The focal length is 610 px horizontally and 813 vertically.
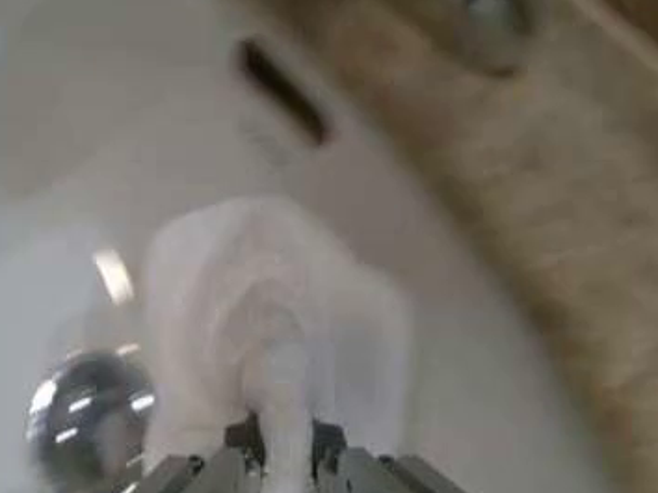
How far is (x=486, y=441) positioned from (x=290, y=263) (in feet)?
0.305

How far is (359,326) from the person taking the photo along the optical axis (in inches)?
9.52

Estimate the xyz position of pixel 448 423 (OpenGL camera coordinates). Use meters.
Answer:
(0.048, -0.054, -0.254)

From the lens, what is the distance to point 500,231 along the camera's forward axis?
222 mm

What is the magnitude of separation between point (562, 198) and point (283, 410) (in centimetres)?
11.5

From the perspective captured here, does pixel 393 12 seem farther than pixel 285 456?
Yes

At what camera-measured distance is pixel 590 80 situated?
0.253 meters

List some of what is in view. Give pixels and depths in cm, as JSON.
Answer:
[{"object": "towel", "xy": [272, 319], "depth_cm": 22.2}]

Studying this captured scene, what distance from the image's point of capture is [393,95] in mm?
231

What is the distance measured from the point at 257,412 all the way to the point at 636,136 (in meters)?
0.163

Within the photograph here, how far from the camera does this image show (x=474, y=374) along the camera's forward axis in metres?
0.243

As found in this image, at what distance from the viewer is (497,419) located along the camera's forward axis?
24.0 cm

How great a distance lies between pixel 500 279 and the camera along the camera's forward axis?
22.7 centimetres

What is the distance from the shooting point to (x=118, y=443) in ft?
0.931

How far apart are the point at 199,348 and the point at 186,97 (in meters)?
0.099

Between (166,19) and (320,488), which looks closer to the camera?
(320,488)

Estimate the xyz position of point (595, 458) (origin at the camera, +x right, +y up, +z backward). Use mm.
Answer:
(88, -53, -213)

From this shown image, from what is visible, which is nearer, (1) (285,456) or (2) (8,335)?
(1) (285,456)
